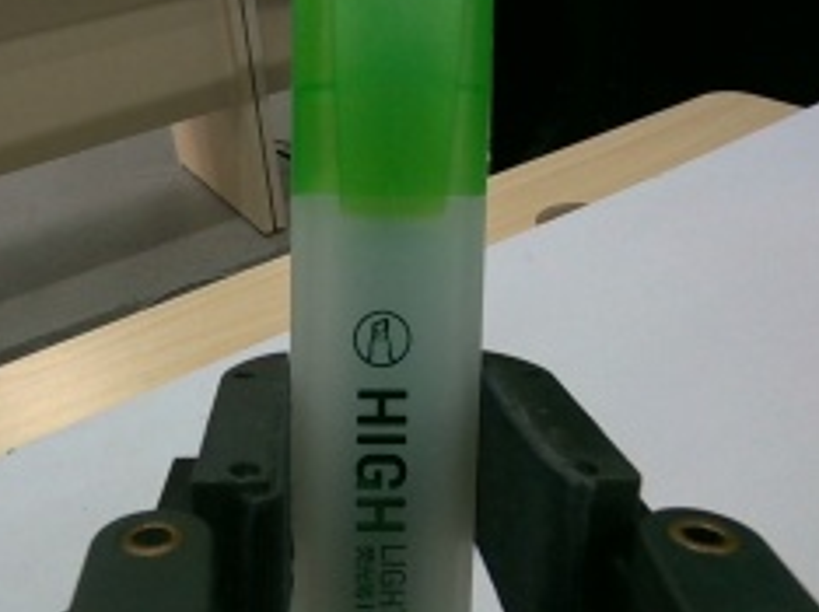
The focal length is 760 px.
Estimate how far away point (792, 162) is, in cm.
46.8
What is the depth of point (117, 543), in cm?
6.9
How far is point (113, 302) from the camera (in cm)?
174.7
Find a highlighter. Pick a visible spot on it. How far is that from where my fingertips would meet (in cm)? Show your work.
Where the fingertips would meet: at (383, 414), depth ≈ 11.4 cm
Highlighter: at (393, 1), depth ≈ 7.7 cm
Ahead = object depth − fingertip depth = 7.7 − 11.4 = -3.7 cm
Right of the fingertips ≈ -0.2 cm
Down from the fingertips ≈ -4.4 cm
Distance = √(ahead² + right² + down²) = √((-3.7)² + (-0.2)² + (-4.4)²) = 5.8 cm
